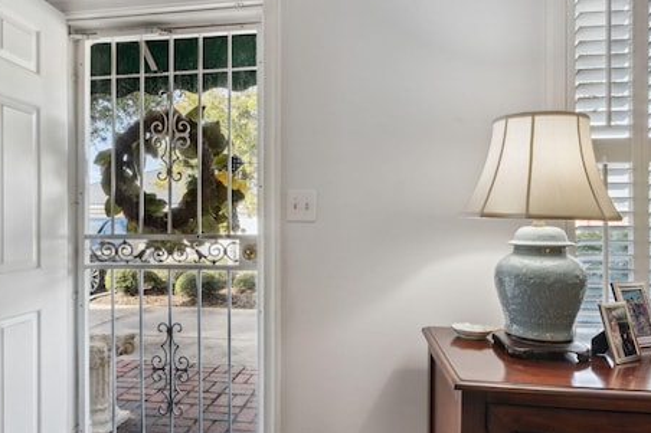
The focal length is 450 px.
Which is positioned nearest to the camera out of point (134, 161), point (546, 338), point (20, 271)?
point (546, 338)

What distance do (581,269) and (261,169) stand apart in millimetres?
1071

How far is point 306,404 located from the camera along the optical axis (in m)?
1.64

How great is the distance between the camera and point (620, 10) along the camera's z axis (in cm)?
156

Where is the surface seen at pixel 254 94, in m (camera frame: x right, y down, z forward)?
(-0.29, -0.49, 1.78)

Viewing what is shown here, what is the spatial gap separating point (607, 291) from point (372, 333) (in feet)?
2.58

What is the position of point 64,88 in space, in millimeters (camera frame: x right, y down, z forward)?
(-1045, -511, 1745)

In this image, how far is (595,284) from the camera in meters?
1.56

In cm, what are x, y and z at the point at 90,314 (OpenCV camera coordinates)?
(-99, 41, 185)

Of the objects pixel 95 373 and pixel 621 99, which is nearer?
pixel 621 99

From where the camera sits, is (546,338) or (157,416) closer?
(546,338)

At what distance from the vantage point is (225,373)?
180 cm

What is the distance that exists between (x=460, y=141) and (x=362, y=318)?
0.71 m

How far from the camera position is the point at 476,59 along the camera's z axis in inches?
62.8

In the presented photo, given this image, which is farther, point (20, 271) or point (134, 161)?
point (134, 161)

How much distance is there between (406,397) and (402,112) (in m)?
1.01

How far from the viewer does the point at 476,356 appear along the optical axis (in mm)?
1209

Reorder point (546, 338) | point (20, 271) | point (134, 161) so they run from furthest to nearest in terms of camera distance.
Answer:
point (134, 161) → point (20, 271) → point (546, 338)

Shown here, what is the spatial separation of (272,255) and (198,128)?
1.99 feet

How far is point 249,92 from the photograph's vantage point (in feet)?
5.83

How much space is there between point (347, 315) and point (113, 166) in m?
1.13

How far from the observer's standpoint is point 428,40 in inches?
63.3

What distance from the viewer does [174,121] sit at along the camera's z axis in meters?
1.80
